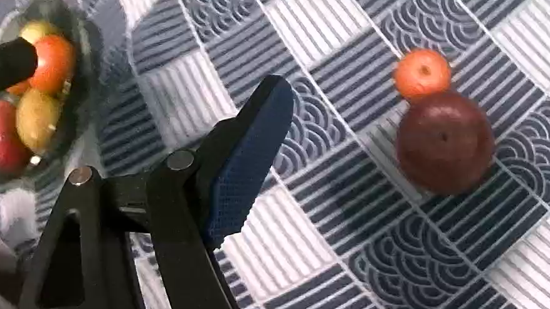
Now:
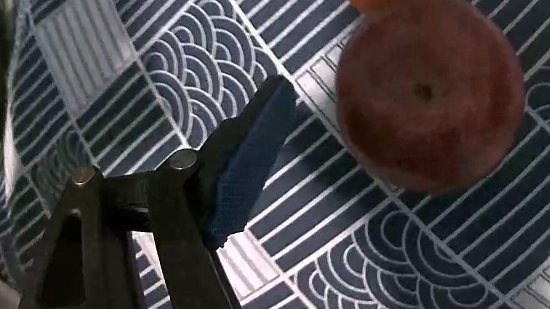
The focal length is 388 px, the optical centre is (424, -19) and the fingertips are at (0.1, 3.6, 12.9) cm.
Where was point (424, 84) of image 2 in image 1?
[443, 133]
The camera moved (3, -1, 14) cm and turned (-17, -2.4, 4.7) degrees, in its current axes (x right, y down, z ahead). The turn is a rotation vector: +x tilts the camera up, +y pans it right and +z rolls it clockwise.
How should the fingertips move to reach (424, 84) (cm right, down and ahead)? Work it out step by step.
Same point in image 1: (443, 133)
Lens distortion: too large to triangulate
Estimated depth ~ 11.9 cm
Right of the camera = (x - centre x) * depth / focal length = (424 - 424) * 11.9 / 388 = 0.0 cm
Down from the camera = (y - centre y) * depth / focal length = (84 - (-19)) * 11.9 / 388 = 3.2 cm
Offset = (right, down, depth) - fingertips = (0.0, 3.2, 11.9) - (0.1, 3.6, 12.9) = (-0.1, -0.4, -1.0) cm
Would closing now pinch that exact spot? yes
